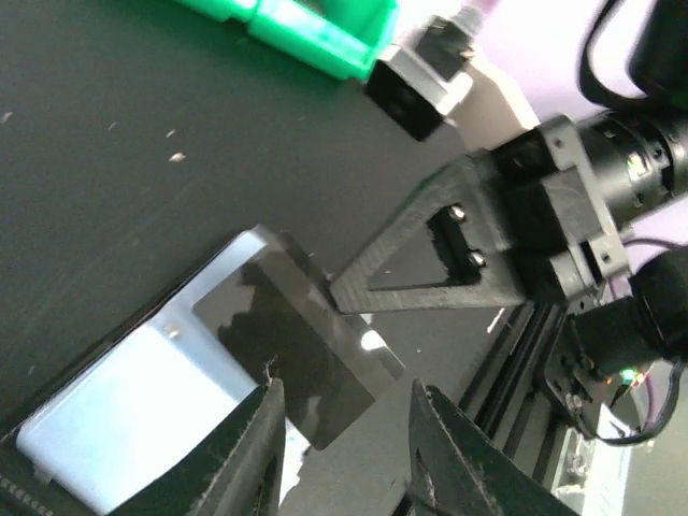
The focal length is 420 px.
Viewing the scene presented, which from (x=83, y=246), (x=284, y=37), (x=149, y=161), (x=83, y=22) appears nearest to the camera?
(x=83, y=246)

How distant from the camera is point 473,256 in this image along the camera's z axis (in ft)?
0.581

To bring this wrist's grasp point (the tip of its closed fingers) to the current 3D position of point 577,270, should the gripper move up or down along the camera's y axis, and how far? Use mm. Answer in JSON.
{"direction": "up", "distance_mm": 30}

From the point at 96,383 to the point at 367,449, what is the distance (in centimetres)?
13.9

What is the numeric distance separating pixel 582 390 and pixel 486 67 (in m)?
0.310

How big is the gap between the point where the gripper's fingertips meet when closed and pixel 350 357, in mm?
96

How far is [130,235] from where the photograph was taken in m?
0.207

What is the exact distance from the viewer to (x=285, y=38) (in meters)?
0.341

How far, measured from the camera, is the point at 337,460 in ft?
0.704

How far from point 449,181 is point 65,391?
0.168m

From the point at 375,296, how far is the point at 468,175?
2.48 inches

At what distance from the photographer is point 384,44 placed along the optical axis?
0.370 metres

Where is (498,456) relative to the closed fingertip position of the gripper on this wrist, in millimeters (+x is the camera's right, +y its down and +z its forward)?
(22, -5, -34)

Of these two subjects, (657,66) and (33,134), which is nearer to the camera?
(657,66)

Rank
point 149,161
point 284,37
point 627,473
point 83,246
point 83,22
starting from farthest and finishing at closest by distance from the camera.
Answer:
point 627,473 → point 284,37 → point 83,22 → point 149,161 → point 83,246

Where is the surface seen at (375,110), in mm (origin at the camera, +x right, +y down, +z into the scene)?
(30, -150, 417)

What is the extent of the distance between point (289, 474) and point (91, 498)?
0.079 m

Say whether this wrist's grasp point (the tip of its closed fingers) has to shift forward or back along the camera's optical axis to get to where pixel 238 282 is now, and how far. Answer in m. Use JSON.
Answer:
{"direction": "forward", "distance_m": 0.088}

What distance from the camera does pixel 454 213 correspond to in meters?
0.177

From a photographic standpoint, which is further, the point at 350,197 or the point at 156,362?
the point at 350,197

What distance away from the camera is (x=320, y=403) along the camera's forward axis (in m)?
0.190

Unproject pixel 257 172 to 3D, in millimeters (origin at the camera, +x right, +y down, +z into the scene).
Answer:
(-58, -59, 280)

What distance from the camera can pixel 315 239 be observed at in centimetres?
28.2

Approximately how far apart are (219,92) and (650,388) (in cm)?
53.3

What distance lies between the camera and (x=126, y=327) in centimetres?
18.6

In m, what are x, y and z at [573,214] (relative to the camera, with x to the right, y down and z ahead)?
(0.082, -0.017, 0.151)
